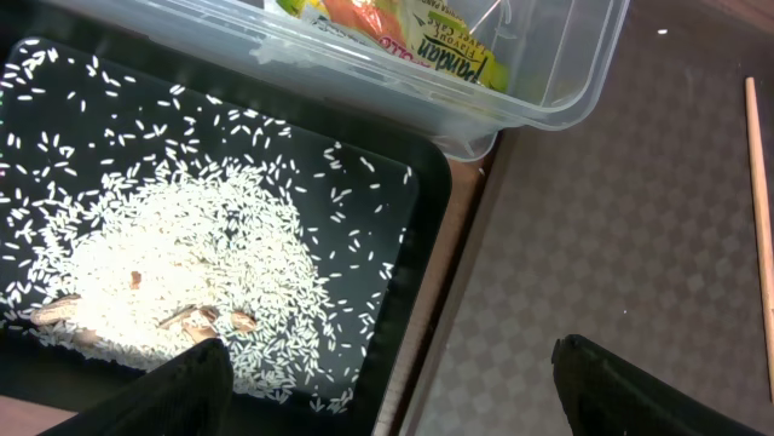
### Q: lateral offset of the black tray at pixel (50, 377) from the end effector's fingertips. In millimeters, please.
189 mm left

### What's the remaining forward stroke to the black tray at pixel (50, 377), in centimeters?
8.4 cm

